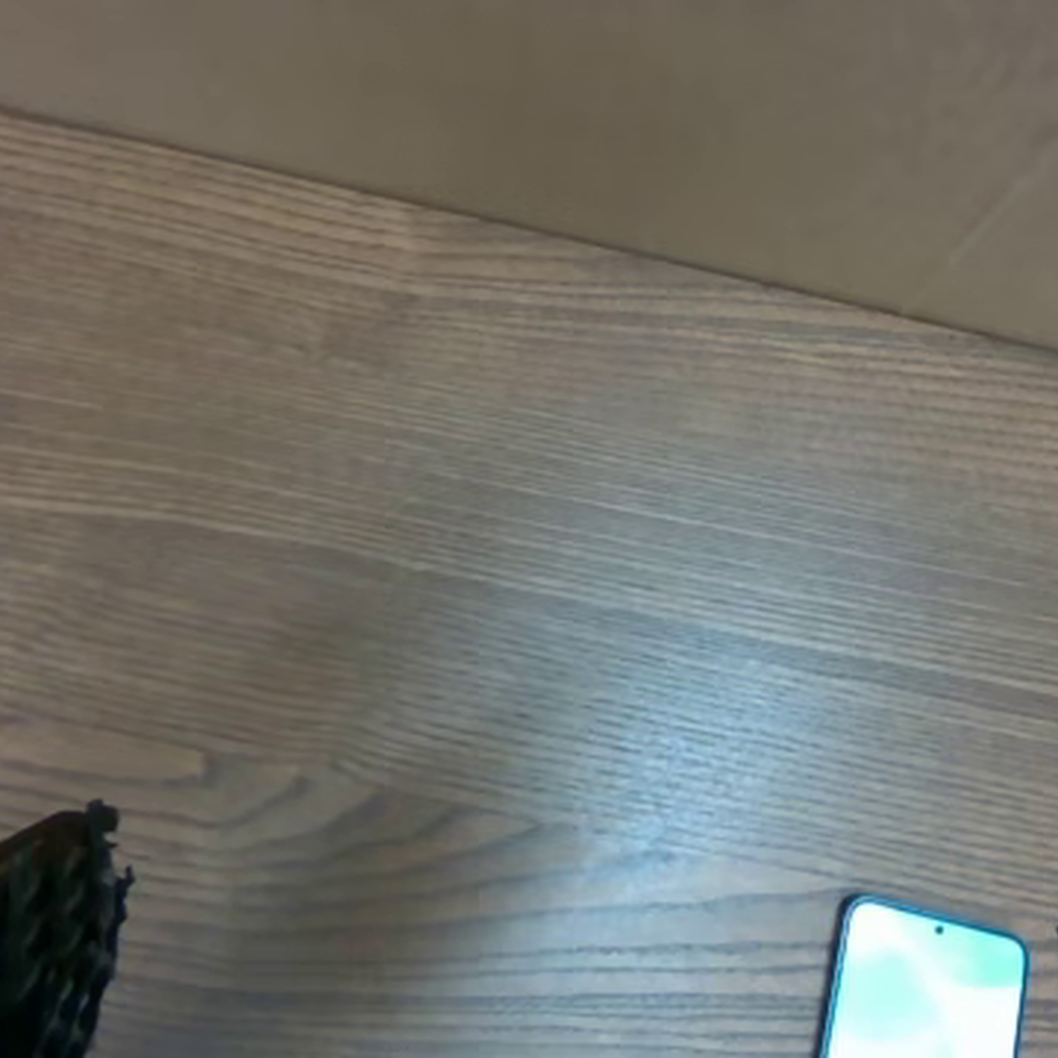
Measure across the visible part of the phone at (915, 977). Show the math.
True size ~ 7.8 cm
Edge pixels: (833, 977), (1027, 977)
Size in pixels = 1027 - 833 = 194 px
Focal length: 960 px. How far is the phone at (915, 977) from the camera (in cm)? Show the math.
Depth = focal length * true size / size in pixels = 960 * 7.8 / 194 = 38.6 cm
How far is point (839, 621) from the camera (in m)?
0.41
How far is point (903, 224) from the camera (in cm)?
38.9
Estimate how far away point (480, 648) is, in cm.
39.3
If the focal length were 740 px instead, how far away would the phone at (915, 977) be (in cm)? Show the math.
Depth = focal length * true size / size in pixels = 740 * 7.8 / 194 = 29.8 cm
